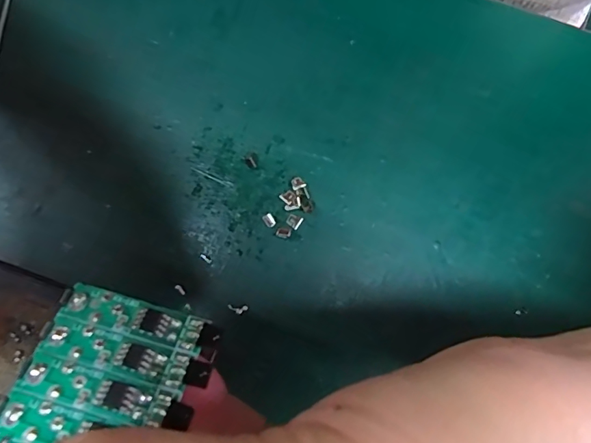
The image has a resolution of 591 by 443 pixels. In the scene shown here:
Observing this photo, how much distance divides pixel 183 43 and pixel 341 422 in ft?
0.575

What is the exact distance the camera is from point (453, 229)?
177 millimetres

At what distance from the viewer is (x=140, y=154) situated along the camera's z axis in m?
0.186

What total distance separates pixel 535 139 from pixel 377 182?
6.7 cm

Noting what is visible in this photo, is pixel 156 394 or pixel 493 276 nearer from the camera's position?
pixel 156 394

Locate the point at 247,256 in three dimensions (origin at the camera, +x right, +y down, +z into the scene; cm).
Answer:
(-1.9, 1.4, 17.6)

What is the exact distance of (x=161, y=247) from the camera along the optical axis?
7.00 inches

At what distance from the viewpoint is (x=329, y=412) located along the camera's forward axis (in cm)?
6.5

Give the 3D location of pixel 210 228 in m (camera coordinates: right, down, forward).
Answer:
(-0.034, 0.003, 0.179)

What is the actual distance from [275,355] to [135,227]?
0.075 metres

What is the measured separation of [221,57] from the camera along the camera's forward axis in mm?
190

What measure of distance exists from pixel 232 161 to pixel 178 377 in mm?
106

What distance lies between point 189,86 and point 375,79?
78 mm

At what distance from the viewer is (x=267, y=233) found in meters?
0.177

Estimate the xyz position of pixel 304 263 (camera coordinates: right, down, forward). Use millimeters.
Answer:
(4, 17, 176)

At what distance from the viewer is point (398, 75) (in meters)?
0.187

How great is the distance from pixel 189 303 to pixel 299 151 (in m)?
0.074

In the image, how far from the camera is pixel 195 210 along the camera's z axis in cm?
18.0

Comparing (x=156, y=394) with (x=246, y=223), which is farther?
(x=246, y=223)

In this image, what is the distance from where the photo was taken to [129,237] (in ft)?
0.585

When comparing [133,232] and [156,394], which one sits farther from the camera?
[133,232]
